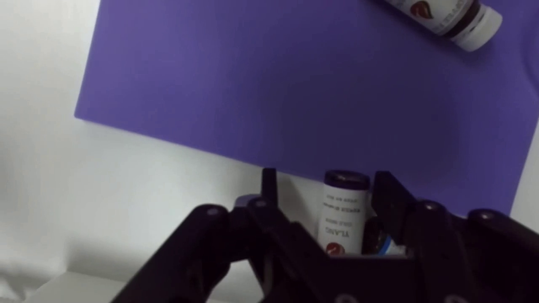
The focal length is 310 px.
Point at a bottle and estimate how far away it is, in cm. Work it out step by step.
Position in the image: (347, 184)
Edge pixels: (320, 210), (365, 216)
Apparent size = sqrt((365 - 320)^2 + (216 - 210)^2) = 45 px
True size: about 2.3 cm
Distance = focal length * true size / apparent size = 310 * 2.3 / 45 = 15.8 cm
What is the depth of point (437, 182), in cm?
18.5
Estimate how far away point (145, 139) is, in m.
0.173
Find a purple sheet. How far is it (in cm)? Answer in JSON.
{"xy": [305, 87], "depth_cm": 17.6}
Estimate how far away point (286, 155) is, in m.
0.178
